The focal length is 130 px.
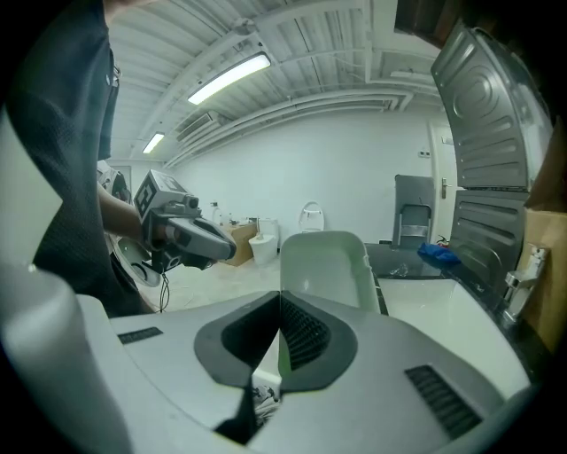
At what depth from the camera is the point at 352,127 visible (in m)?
1.737

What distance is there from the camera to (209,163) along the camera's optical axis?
120.34 inches

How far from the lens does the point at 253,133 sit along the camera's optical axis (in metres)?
2.408

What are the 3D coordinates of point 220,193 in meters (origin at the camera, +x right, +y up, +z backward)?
(-1.553, 0.773, -3.045)

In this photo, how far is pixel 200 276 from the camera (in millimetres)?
1878

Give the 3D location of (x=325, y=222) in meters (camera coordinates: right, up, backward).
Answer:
(0.712, 0.053, -2.199)

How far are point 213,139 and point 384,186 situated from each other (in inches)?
135.64

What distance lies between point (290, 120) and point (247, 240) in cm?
237.6

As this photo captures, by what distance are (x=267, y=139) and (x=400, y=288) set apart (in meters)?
2.839

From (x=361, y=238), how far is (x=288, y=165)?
69.91 inches

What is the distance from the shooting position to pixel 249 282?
1741 millimetres

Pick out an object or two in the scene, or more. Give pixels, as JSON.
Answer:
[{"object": "soap dish", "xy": [323, 265]}]

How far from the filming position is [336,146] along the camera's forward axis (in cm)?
190.9

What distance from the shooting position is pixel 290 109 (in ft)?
5.792

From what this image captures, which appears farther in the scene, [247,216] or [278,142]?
[247,216]

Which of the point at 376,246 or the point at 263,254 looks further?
the point at 263,254

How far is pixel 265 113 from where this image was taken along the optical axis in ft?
6.041

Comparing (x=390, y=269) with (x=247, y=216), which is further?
(x=247, y=216)
